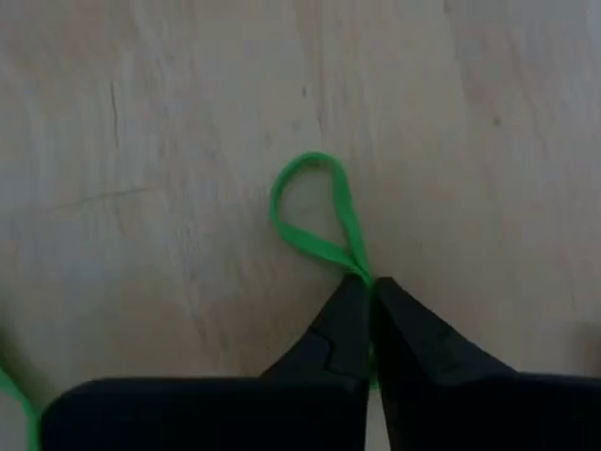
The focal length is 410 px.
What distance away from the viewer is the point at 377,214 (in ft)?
0.359

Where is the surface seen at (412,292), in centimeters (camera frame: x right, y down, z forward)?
(3.1, 1.8, 10.9)

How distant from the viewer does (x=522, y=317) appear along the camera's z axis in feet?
0.364

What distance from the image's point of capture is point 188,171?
0.107m

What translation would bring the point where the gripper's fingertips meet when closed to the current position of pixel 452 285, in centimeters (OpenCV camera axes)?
(2.5, -0.2, 0.2)

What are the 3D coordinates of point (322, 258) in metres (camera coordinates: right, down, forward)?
(0.006, 0.009, 0.108)

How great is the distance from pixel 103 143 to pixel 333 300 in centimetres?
7.0

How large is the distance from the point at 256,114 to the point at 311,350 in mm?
66

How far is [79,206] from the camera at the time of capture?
0.105m

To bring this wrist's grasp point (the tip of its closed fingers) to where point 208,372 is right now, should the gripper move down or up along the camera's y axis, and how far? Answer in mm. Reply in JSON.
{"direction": "down", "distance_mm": 19}

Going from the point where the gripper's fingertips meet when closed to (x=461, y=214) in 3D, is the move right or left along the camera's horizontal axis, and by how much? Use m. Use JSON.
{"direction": "right", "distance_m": 0.027}

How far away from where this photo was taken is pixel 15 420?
0.103 meters

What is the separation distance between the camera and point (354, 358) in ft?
0.209

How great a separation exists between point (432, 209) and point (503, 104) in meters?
0.037

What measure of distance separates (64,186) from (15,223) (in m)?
0.015

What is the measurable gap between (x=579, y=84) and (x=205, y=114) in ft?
0.351

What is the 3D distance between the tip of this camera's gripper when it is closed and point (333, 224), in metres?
0.021

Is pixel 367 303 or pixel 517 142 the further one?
pixel 517 142

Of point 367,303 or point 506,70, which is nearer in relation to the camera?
point 367,303

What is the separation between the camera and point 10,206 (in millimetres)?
104

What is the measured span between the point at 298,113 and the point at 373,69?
24 mm

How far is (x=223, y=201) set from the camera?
107 millimetres

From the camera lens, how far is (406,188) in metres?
0.110

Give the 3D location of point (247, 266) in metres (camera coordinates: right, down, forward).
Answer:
(-0.014, 0.011, 0.107)
